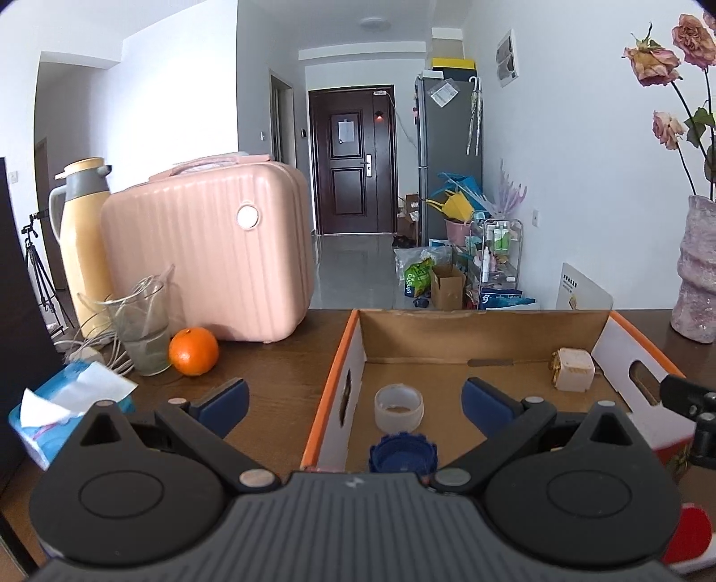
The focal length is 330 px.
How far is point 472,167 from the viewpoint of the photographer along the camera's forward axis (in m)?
2.662

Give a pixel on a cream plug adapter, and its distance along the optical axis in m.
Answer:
[573, 370], 0.299 m

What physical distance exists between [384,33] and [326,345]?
4.222 meters

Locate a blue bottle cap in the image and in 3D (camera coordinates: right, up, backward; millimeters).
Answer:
(403, 452), at (38, -123, -246)

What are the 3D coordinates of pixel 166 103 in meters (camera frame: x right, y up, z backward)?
(-1.645, 1.698, -2.202)

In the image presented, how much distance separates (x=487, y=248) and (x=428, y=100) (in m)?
1.535

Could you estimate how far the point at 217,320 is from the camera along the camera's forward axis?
0.423 meters

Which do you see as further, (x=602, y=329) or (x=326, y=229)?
(x=326, y=229)

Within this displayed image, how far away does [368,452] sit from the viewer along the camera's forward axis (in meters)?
0.266

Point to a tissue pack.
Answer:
(67, 403)

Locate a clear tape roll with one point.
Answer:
(398,406)

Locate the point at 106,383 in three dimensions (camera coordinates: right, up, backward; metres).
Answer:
(-0.250, -0.086, -0.259)

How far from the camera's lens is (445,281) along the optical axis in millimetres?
2138

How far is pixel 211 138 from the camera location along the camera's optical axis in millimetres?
2316

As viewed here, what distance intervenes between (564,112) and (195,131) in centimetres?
261.0

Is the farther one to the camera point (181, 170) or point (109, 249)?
point (181, 170)

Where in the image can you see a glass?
(137, 329)

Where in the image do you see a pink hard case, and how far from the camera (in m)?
(210,251), 0.384 m

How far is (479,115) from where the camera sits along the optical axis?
2440mm

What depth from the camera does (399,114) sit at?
4.008 meters

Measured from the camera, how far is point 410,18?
2627mm

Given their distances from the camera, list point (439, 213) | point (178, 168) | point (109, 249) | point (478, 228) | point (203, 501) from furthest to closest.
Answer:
point (439, 213) → point (478, 228) → point (178, 168) → point (109, 249) → point (203, 501)

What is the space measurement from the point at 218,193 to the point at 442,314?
0.960ft
